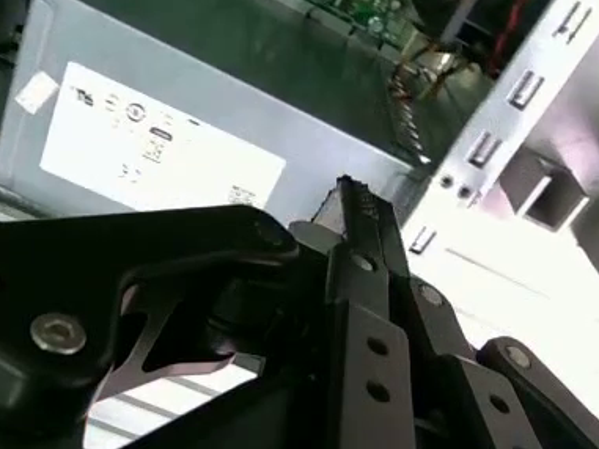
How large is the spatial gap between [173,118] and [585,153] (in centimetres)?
26.1

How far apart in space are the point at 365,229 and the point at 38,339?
0.083 m

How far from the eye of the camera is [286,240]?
120 millimetres

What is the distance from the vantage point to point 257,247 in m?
0.113

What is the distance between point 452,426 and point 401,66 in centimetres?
22.7

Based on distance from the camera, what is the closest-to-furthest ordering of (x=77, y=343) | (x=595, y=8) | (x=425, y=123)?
(x=77, y=343) < (x=595, y=8) < (x=425, y=123)

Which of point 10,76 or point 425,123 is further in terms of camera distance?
point 10,76

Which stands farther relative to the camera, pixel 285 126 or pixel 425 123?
pixel 425 123

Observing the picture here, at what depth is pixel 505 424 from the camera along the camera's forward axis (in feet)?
0.291

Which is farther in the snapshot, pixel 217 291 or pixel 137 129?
pixel 137 129

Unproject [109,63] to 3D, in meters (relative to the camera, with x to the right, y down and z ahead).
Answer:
(-0.062, -0.052, 0.206)

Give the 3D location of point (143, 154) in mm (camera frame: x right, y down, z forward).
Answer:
(-54, -24, 221)

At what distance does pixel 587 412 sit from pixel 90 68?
6.97 inches

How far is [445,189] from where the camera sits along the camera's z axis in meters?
0.206

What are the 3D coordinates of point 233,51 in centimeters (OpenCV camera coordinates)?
(-2.4, -6.3, 23.0)

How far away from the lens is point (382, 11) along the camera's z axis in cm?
33.0

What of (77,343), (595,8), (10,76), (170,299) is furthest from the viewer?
(10,76)

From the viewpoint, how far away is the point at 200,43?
219 mm

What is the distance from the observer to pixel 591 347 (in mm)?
443

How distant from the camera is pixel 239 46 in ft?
0.776

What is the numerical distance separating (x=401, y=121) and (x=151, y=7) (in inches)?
4.12

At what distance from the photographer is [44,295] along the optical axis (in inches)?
3.18

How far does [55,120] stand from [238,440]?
0.171m
